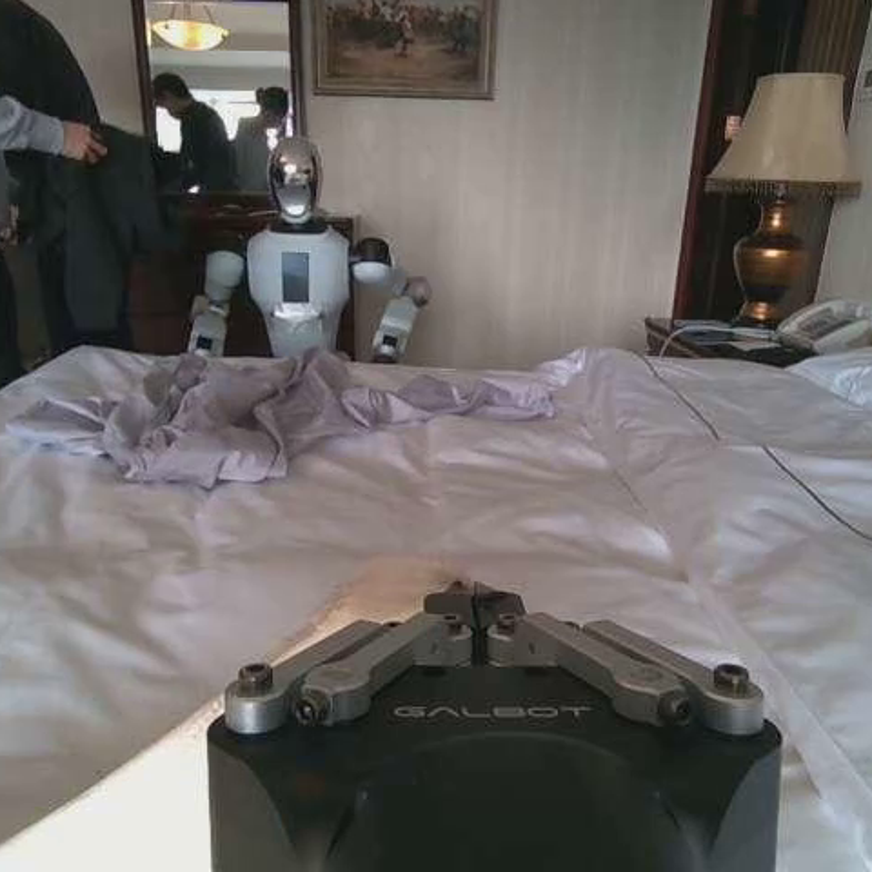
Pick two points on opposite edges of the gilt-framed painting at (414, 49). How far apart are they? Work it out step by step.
True span ≈ 78.4 cm
Endpoints: (315, 49), (493, 49)
Span in the image = 493 - 315 = 178 px
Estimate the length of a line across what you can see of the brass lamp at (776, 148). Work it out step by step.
True span ≈ 58.7 cm
Endpoints: (765, 78), (797, 277)
Span in the image = √((797 - 765)² + (277 - 78)²) = 202 px
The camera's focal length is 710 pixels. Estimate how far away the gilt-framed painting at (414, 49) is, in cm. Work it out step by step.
Depth = focal length × true span / span in the image = 710 × 78.4 / 178 = 312.7 cm
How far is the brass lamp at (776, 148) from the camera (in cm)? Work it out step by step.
Depth = focal length × true span / span in the image = 710 × 58.7 / 202 = 206.3 cm
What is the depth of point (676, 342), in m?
2.11
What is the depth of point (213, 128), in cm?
315.2
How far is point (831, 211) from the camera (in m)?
2.27
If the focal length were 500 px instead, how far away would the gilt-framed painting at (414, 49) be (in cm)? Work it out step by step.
Depth = focal length × true span / span in the image = 500 × 78.4 / 178 = 220.2 cm
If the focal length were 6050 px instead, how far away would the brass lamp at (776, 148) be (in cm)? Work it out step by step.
Depth = focal length × true span / span in the image = 6050 × 58.7 / 202 = 1758.1 cm
